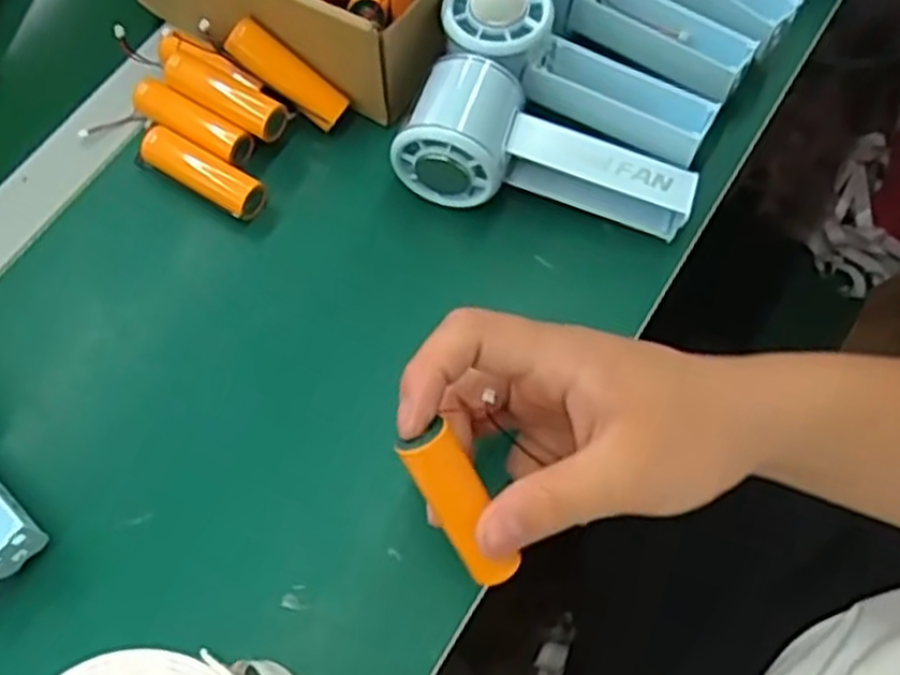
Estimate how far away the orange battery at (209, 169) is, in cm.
44.8
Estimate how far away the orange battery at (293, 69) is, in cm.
44.9
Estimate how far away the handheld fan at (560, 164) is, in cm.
41.7
